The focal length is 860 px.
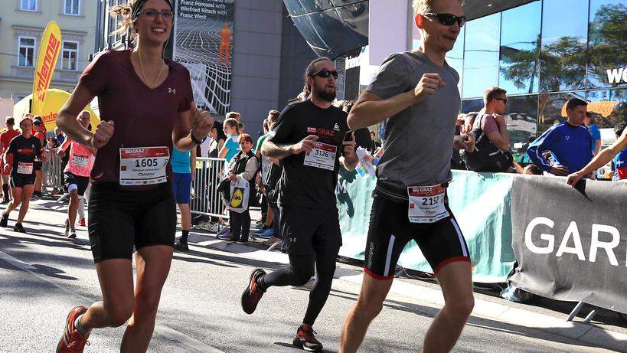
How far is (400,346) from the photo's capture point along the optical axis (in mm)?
5943

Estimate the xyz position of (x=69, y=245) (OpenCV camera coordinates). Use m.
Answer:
(-3.13, 0.88, 11.06)

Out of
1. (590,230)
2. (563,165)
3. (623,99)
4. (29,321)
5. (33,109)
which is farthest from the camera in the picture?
(33,109)

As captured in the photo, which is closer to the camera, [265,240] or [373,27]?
[373,27]

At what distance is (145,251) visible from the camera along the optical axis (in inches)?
152

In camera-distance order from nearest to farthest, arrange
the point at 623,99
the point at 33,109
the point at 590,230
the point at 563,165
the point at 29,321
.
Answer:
1. the point at 29,321
2. the point at 590,230
3. the point at 563,165
4. the point at 623,99
5. the point at 33,109

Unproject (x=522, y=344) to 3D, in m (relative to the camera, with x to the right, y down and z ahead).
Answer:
(1.54, 1.23, 6.33)

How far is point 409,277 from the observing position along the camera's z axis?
9.66 meters

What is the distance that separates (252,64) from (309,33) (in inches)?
541

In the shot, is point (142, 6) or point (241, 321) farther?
point (241, 321)

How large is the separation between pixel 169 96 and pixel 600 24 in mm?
15340

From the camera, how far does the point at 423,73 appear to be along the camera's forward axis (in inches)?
160

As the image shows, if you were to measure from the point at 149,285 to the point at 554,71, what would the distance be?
53.8ft

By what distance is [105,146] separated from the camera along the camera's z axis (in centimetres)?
387

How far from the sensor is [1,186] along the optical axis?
2001 cm

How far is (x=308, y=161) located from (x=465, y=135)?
11.2 ft

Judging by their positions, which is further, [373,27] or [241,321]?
[373,27]

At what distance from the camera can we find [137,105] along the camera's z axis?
3881 mm

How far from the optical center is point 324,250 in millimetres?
5866

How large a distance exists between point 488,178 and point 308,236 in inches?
125

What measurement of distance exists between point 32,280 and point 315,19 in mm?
20753

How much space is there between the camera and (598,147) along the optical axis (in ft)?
37.5

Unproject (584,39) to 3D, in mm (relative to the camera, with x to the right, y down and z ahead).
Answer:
(5699, -2882, 18013)
